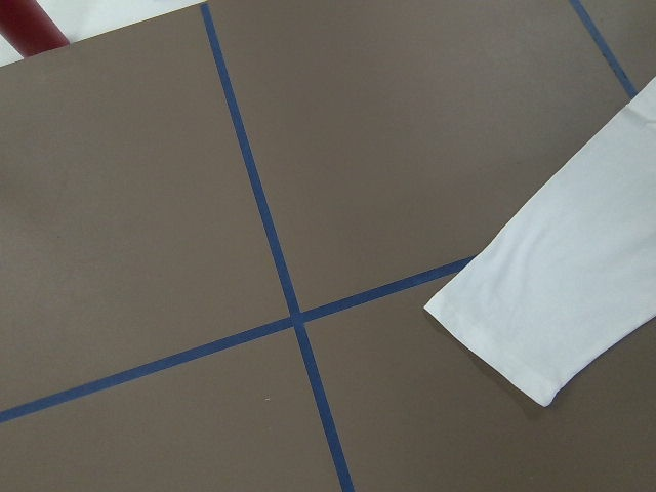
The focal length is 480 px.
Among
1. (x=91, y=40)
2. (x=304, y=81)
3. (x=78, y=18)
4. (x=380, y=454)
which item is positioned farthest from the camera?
(x=78, y=18)

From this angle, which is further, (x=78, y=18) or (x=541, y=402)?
(x=78, y=18)

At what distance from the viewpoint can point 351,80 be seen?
521mm

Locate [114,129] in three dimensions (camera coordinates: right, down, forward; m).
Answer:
(-0.235, -0.131, 0.523)

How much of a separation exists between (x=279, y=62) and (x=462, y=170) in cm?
23.7

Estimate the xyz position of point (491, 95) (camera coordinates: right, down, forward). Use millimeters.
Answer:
(172, -162, 503)

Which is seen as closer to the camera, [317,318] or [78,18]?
[317,318]

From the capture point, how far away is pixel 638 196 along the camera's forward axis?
458 mm

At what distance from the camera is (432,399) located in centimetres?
41.7

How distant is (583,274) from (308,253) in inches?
10.13

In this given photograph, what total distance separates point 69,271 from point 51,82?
0.234 meters

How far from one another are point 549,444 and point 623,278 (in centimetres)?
16.5

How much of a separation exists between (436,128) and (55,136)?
0.414 m

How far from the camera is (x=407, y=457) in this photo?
40.4 cm

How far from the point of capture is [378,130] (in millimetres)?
500

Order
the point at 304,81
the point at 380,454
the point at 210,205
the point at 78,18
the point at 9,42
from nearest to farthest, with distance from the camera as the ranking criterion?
the point at 380,454 → the point at 210,205 → the point at 304,81 → the point at 9,42 → the point at 78,18

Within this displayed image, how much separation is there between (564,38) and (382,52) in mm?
197

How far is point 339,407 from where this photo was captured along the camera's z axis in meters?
0.420

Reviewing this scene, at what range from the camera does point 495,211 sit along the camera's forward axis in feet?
1.523

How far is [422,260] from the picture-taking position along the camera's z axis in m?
0.454

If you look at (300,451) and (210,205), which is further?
(210,205)

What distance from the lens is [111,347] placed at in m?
0.450

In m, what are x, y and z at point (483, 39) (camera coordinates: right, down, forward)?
(0.171, -0.231, 0.525)
